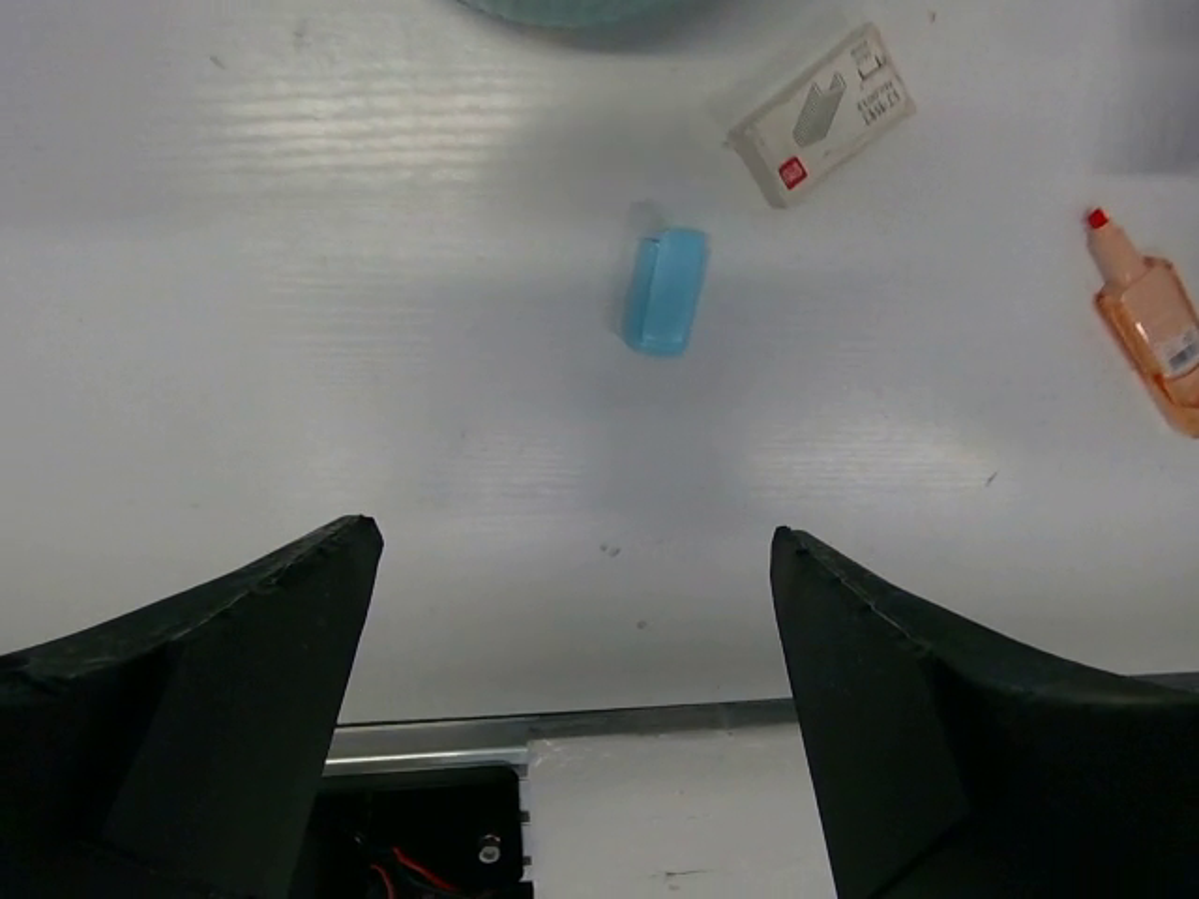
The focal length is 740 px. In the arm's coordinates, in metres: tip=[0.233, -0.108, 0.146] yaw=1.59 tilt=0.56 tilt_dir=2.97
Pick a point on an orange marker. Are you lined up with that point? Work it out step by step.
Orange marker: pixel (1147, 308)
Going straight down, the gripper lands at: (542, 382)
Gap right in the image ≈ 0.227 m
Gap up in the image ≈ 0.030 m
Image right, in the arm's axes = (cos(yaw), sin(yaw)) = (cos(1.59), sin(1.59)) = (-0.019, 1.000)
Image up, in the arm's axes = (-sin(yaw), cos(yaw)) = (-1.000, -0.019)
Move = gap right · image right + gap up · image up = 0.227 · (-0.019, 1.000) + 0.030 · (-1.000, -0.019) = (-0.034, 0.226) m
New position = tip + move = (0.233, -0.108) + (-0.034, 0.226) = (0.199, 0.118) m
Length of the move = √((-0.034)² + 0.226²) = 0.229 m
Lined up (within 0.02 m)? 0.229 ≥ 0.02, so no
